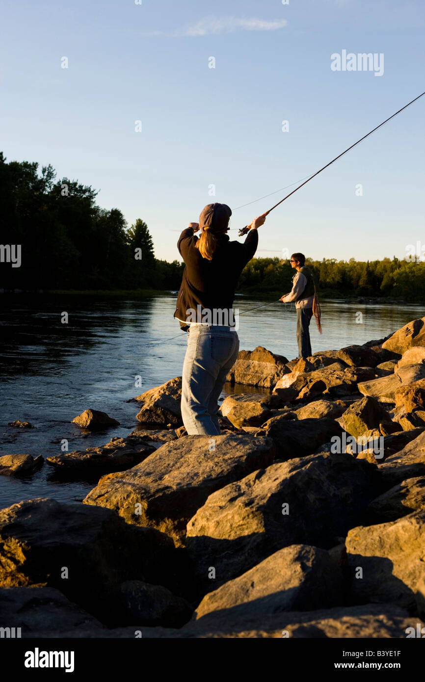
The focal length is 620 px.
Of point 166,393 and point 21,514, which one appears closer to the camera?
point 21,514

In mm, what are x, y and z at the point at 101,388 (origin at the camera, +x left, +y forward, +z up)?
(2208, 12367, -941)

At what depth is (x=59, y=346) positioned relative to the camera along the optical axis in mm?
18453

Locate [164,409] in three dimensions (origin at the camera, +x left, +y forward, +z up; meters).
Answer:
(0.72, 9.39, -1.03)

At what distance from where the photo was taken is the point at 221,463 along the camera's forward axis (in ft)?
15.4

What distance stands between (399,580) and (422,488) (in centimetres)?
93

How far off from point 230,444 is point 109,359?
11.8m

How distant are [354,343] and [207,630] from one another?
20.1m

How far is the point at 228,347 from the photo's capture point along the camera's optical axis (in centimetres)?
487

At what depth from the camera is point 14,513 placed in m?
3.82

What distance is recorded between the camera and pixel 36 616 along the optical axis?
3.03 meters

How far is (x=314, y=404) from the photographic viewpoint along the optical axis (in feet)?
28.1

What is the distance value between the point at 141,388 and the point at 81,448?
4743 millimetres

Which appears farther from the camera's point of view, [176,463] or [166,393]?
[166,393]

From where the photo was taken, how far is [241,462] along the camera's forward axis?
15.3 ft

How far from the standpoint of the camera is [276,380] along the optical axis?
1315cm

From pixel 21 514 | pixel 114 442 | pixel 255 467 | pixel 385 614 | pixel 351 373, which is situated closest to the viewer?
pixel 385 614

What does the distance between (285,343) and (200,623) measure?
1930 cm

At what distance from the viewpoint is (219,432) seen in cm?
515

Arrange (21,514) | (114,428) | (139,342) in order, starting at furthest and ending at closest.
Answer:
1. (139,342)
2. (114,428)
3. (21,514)

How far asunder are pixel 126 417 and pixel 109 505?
4.98 m

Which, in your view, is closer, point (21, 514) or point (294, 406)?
point (21, 514)

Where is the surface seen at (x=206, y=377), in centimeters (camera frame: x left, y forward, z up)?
(4, 492, -29)
